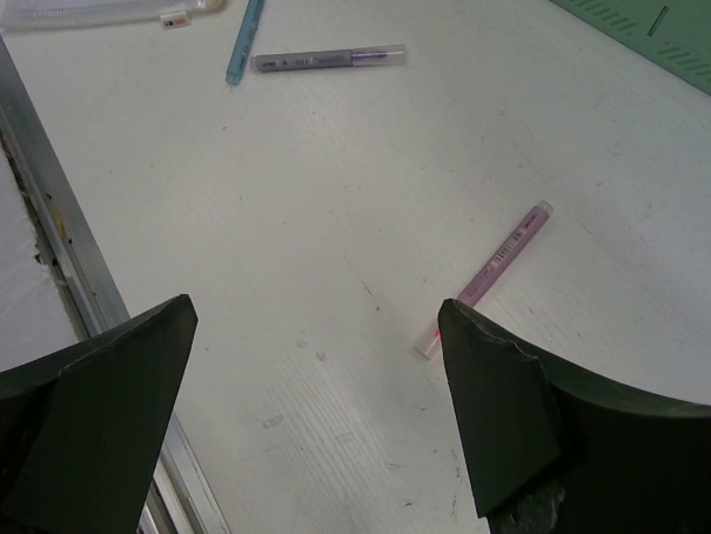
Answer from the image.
If I tell you to grab whichever is farther right in the image, which do you take, the blue pen at 234,72 or the pink marker at 540,213?

the pink marker

Hand placement for shoving the pink marker at 540,213 toward the gripper: right or left side of it, from the camera's view?

right

